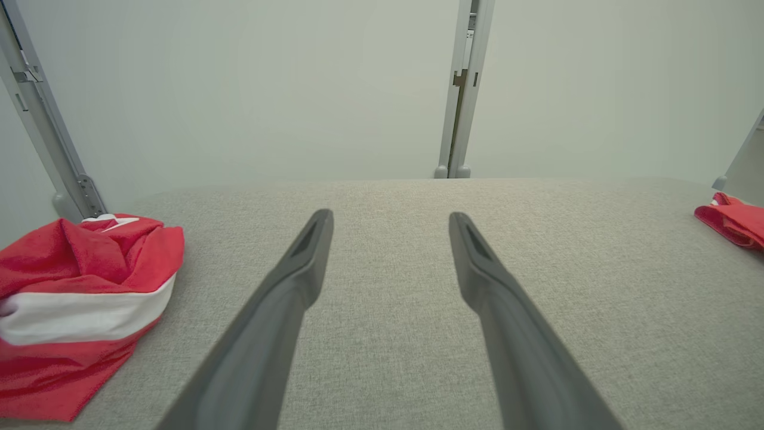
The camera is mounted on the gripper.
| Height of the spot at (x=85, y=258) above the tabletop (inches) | 2.6 |
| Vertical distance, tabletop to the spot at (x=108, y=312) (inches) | 1.7 |
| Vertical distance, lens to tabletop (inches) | 8.0 |
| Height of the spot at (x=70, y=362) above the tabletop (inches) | 0.8 |
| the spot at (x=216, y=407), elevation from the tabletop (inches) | 5.7 |
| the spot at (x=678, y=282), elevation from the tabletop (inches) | 0.0 |
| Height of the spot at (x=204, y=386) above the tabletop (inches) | 5.8 |
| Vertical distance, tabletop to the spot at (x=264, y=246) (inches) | 0.0 |
